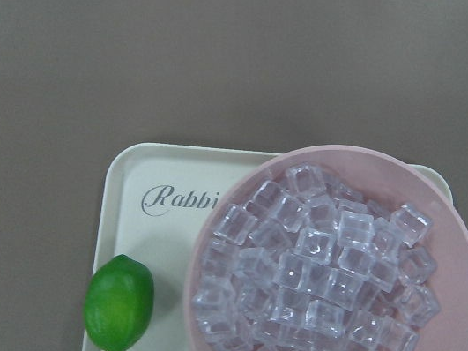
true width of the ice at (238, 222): 2cm.
